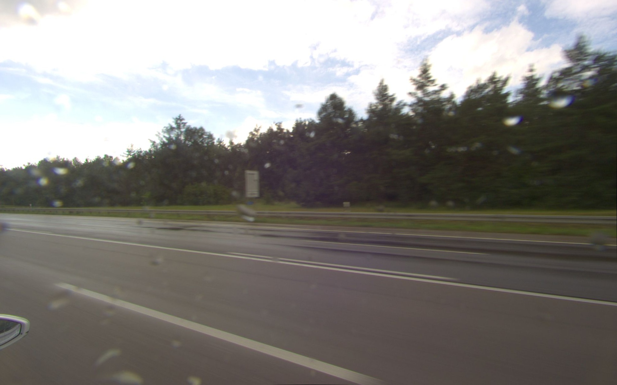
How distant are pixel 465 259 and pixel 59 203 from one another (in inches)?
3078

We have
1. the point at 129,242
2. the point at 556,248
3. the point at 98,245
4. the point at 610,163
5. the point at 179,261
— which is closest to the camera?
the point at 179,261

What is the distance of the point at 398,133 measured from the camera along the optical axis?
92.3 feet

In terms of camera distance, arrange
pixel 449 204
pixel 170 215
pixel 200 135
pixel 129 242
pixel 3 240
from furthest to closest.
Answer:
pixel 200 135 > pixel 449 204 > pixel 170 215 > pixel 3 240 > pixel 129 242

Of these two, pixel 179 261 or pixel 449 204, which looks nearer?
pixel 179 261

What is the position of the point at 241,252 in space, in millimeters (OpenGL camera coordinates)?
(-1934, -1502, -9031)

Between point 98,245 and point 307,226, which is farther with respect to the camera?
point 307,226

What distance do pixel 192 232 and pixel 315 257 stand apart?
26.9 ft

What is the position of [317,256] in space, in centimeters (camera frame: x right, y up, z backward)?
(21, -148, -838)

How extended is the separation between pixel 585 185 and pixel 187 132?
4595 centimetres

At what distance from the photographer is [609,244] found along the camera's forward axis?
1037 cm

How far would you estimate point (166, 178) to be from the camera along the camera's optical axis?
153 feet

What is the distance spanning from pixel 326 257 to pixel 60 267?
6201mm

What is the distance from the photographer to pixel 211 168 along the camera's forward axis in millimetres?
52719

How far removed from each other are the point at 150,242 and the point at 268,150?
42890 mm

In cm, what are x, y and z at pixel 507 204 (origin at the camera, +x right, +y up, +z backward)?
(1526, -45, -2420)

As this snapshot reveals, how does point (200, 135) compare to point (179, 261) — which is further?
point (200, 135)

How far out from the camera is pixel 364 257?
8.27m

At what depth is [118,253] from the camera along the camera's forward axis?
9.03 metres

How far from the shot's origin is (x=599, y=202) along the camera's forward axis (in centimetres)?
2068

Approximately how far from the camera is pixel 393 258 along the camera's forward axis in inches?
319

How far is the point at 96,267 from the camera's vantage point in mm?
7147

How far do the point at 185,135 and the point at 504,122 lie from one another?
41350mm
